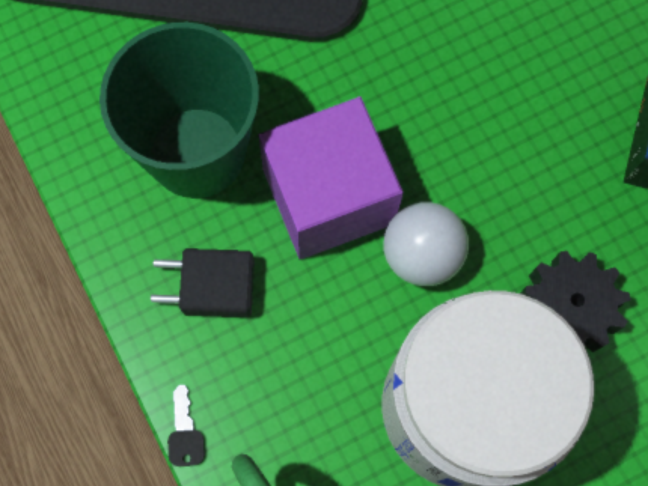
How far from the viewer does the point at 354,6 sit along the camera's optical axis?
21.62 inches

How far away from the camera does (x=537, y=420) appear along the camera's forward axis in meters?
0.400

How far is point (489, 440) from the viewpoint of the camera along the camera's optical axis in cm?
39.8

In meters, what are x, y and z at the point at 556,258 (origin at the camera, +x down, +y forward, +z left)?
(0.008, 0.508, -0.119)

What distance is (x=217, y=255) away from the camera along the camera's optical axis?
0.499 m

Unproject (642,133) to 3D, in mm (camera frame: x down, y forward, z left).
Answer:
(-57, 520, -166)

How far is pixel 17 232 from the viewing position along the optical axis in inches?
45.38

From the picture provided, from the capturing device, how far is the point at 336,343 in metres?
0.506

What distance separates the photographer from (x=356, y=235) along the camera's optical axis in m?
0.515

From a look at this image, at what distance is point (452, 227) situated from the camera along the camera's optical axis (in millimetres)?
484

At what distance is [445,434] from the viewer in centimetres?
39.8
